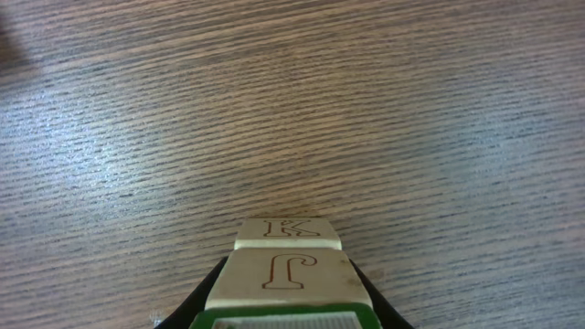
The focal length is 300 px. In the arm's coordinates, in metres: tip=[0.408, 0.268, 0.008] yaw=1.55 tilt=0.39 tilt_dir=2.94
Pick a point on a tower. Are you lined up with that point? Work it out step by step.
Tower: at (288, 273)
Going straight down, the gripper lands at: (285, 251)
Offset right in the picture ~ -0.002 m
Offset up in the picture ~ 0.009 m (measured in the arm's xy plane; from this camera angle, the point appears below the landing spot)
Picture right, in the arm's axes = (cos(yaw), sin(yaw)) = (cos(1.55), sin(1.55)) = (0.021, 1.000)
Picture up, in the arm's axes = (-sin(yaw), cos(yaw)) = (-1.000, 0.021)
Move = offset right * picture right + offset up * picture up = -0.002 * (0.021, 1.000) + 0.009 * (-1.000, 0.021) = (-0.009, -0.002) m
Goal = tip + move = (0.408, 0.268) + (-0.009, -0.002) = (0.399, 0.266) m
Distance to move = sqrt((-0.009)**2 + (-0.002)**2) = 0.009 m
Lined up (within 0.02 m)? 0.009 < 0.02, so yes
